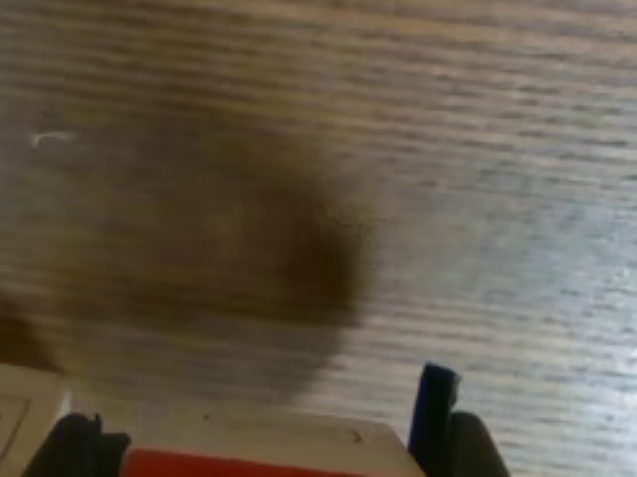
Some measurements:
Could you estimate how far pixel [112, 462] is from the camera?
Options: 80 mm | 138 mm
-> 80 mm
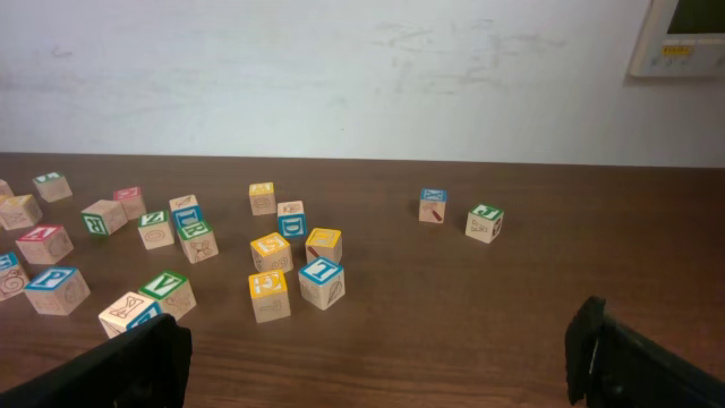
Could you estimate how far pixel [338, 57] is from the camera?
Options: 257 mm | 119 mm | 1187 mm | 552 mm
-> 552 mm
